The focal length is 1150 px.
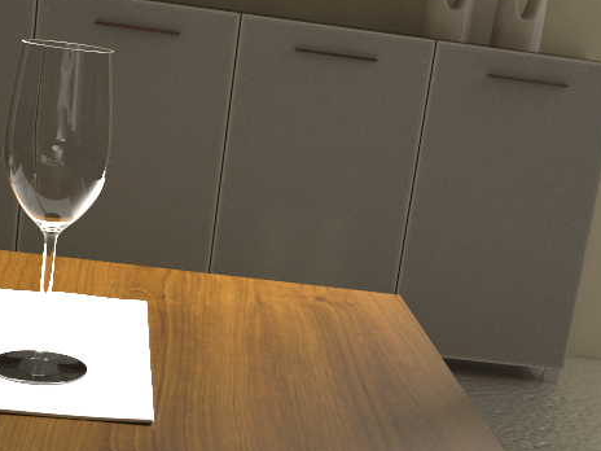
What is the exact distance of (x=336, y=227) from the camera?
349 cm

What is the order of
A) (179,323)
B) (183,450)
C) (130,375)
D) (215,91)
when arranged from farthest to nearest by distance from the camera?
(215,91) → (179,323) → (130,375) → (183,450)

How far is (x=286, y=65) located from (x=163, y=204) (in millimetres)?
549

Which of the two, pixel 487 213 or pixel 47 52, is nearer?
pixel 47 52

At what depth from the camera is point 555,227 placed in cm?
356

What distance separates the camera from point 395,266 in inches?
139

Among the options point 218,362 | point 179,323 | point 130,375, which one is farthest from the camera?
point 179,323

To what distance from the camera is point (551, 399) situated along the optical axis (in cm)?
351

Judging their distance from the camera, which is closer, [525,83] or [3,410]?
[3,410]

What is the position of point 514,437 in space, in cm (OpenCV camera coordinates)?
(59, 58, 314)

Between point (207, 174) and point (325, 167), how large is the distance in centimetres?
35

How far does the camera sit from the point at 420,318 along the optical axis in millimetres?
3576

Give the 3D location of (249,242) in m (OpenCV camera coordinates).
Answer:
(-0.16, 0.05, 3.48)

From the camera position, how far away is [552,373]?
3.68 meters

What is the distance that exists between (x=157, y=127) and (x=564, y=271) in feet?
4.37

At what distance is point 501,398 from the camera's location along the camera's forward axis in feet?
11.3

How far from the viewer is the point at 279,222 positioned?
3472mm

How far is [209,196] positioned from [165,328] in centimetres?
247

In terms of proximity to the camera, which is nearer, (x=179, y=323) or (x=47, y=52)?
(x=47, y=52)

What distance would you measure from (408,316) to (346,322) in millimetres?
81

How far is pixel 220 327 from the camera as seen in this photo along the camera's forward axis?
39.5 inches

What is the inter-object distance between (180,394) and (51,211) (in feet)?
0.53

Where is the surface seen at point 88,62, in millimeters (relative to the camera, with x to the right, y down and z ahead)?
(-140, -107, 760)
